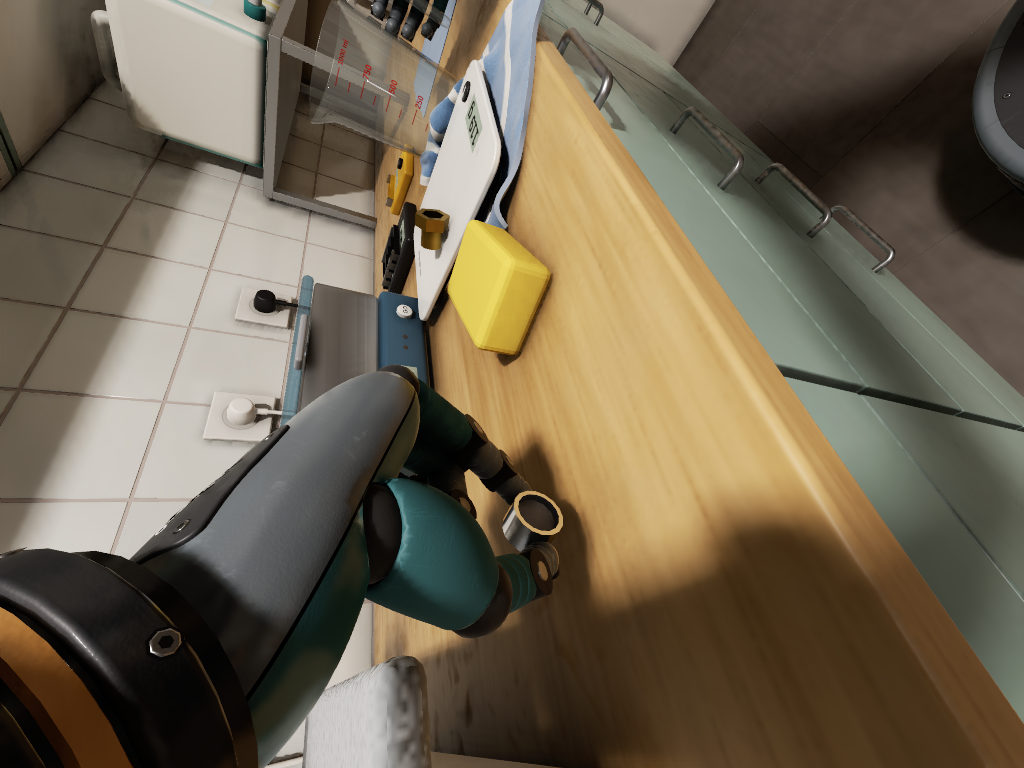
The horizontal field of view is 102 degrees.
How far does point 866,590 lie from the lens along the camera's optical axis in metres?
0.108

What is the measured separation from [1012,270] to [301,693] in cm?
110.4

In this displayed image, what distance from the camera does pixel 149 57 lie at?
0.735 meters

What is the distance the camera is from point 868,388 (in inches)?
11.82

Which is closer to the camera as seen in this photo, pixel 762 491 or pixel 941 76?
pixel 762 491

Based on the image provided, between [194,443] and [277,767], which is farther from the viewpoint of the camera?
[194,443]

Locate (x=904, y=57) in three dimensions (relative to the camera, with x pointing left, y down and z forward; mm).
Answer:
(-822, -684, 861)

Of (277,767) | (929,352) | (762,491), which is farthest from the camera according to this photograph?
(929,352)

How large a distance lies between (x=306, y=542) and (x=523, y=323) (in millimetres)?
215

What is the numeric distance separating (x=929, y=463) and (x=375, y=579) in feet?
1.119

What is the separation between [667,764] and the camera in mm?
151

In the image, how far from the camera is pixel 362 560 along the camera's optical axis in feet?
0.271

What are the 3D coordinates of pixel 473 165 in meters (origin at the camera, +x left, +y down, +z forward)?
(0.034, -0.193, 0.364)

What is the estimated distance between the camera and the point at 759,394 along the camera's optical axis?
0.140 m

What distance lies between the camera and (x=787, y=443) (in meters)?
0.130

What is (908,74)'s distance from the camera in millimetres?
851

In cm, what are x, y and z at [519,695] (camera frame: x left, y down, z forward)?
(-0.4, 18.2, 23.9)

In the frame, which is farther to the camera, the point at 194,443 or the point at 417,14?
the point at 194,443

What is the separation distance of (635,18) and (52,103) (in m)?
1.519

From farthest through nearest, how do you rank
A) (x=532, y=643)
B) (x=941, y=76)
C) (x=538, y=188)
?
(x=941, y=76), (x=538, y=188), (x=532, y=643)

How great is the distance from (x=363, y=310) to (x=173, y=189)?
2.378 feet

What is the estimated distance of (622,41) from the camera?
1.036 m

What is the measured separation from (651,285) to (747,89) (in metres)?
1.411
